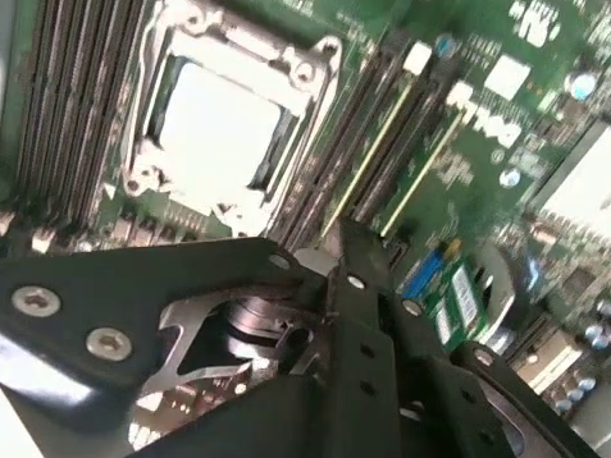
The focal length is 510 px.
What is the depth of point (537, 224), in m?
0.230
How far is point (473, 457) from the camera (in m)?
0.080
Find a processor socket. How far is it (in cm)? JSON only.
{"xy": [235, 110], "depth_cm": 20.7}
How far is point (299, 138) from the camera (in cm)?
21.6
